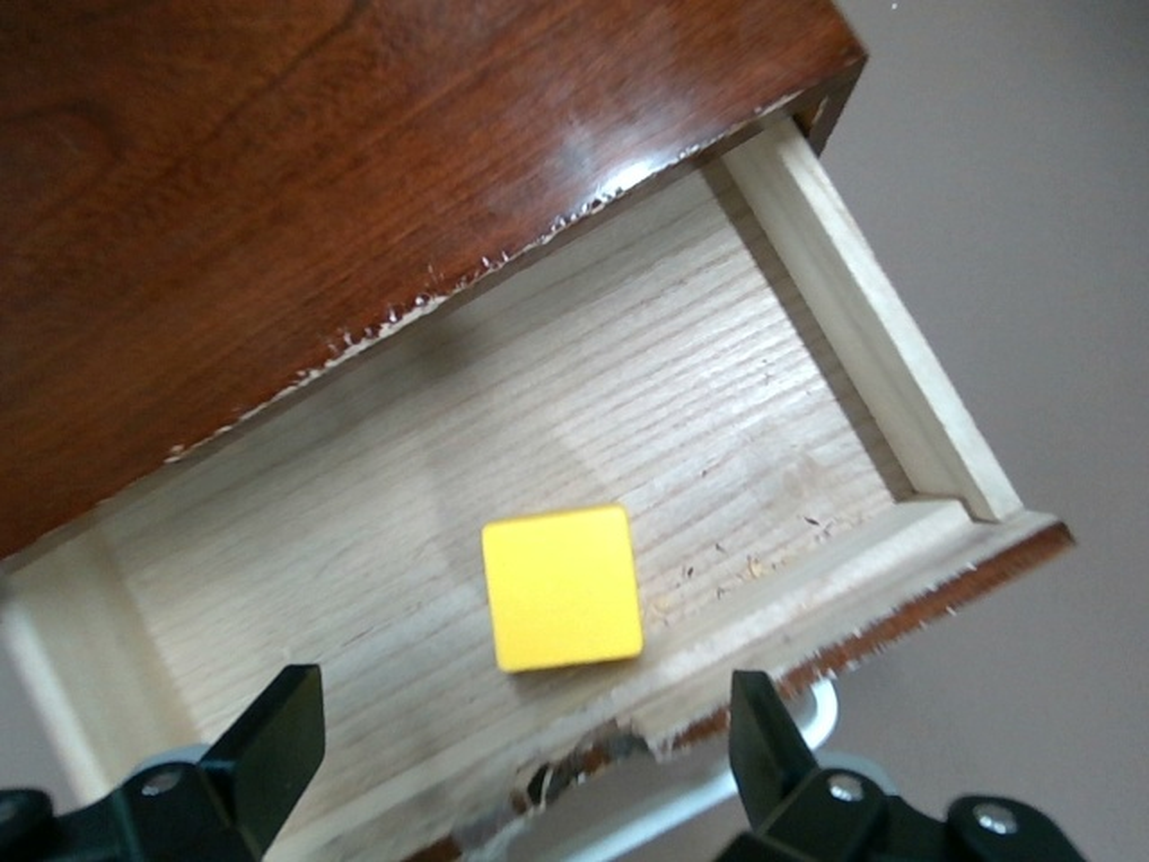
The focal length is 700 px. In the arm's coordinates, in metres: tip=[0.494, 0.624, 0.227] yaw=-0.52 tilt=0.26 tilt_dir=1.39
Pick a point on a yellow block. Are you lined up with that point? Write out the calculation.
Yellow block: pixel (561, 566)
Going straight down, the gripper lands at: (562, 641)
Gap right in the image: about 0.000 m
Gap up in the image: about 0.024 m
Image right, in the arm's axes = (cos(yaw), sin(yaw)) = (cos(-0.52), sin(-0.52)) = (0.868, -0.497)
Image up, in the arm's axes = (-sin(yaw), cos(yaw)) = (0.497, 0.868)
Move = gap right * image right + gap up * image up = 0.000 * (0.868, -0.497) + 0.024 * (0.497, 0.868) = (0.012, 0.021) m
Goal = tip + move = (0.494, 0.624) + (0.012, 0.021) = (0.506, 0.645) m
Distance to move = sqrt(0.012^2 + 0.021^2) = 0.024 m
Lined up (within 0.02 m)? 0.024 >= 0.02, so no
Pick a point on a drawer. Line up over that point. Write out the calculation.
Drawer: pixel (711, 363)
Going straight down, the gripper lands at: (562, 641)
Gap right in the image: about 0.056 m
Gap up in the image: about 0.101 m
Image right, in the arm's axes = (cos(yaw), sin(yaw)) = (cos(-0.52), sin(-0.52)) = (0.868, -0.497)
Image up, in the arm's axes = (-sin(yaw), cos(yaw)) = (0.497, 0.868)
Move = gap right * image right + gap up * image up = 0.056 * (0.868, -0.497) + 0.101 * (0.497, 0.868) = (0.099, 0.060) m
Goal = tip + move = (0.494, 0.624) + (0.099, 0.060) = (0.593, 0.684) m
Distance to move = sqrt(0.099^2 + 0.060^2) = 0.116 m
Lined up already (within 0.02 m)? 0.116 >= 0.02, so no
